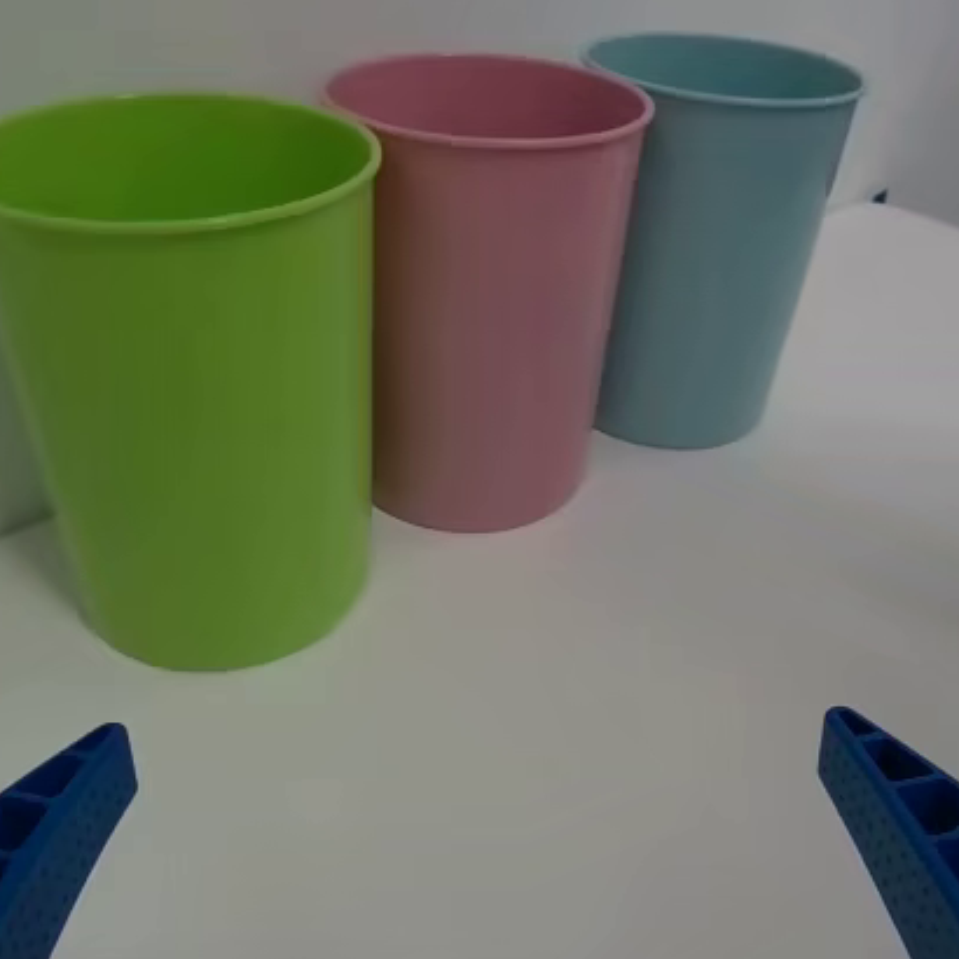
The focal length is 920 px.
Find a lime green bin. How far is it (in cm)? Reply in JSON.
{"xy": [190, 335], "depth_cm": 32.7}
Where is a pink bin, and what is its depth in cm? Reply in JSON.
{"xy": [499, 223], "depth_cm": 41.2}
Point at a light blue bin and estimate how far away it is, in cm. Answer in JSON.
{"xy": [740, 164], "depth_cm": 48.8}
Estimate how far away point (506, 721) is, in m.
0.424
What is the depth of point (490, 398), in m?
0.473
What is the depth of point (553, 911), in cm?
35.0
